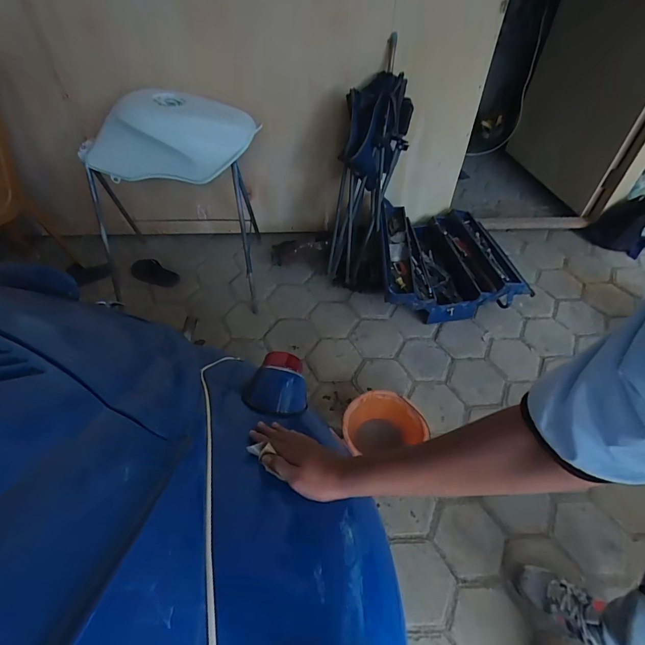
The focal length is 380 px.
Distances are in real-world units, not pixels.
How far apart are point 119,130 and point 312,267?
2.840 feet

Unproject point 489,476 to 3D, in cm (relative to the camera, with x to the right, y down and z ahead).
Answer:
(16.3, 15.0, 37.2)

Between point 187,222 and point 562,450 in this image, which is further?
point 187,222

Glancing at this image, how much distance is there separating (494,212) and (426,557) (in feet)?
6.074

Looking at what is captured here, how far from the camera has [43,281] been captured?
75.8 cm

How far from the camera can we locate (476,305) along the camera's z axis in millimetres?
1560

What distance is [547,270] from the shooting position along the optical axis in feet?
5.983

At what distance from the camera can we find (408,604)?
98.5 cm

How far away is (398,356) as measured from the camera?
1.473 meters

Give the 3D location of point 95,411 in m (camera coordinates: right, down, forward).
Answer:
(-0.232, 0.091, 0.391)

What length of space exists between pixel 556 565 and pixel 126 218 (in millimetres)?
2121

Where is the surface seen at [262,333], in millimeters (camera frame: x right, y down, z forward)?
(-258, 47, 1635)

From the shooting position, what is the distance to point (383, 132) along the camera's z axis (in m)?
1.353

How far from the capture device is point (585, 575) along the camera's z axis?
40.69 inches

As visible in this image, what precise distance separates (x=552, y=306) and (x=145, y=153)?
173.4cm

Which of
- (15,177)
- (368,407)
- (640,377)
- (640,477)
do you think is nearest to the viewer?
(640,377)

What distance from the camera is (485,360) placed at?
58.39 inches

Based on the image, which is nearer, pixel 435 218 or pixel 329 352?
pixel 329 352

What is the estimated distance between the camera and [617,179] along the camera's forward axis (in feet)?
6.143

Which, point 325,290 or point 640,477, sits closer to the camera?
point 640,477

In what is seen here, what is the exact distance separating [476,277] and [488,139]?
1356mm

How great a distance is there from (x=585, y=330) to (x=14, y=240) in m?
2.603

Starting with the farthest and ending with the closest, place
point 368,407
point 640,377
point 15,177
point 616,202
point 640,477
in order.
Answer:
point 616,202, point 15,177, point 368,407, point 640,477, point 640,377
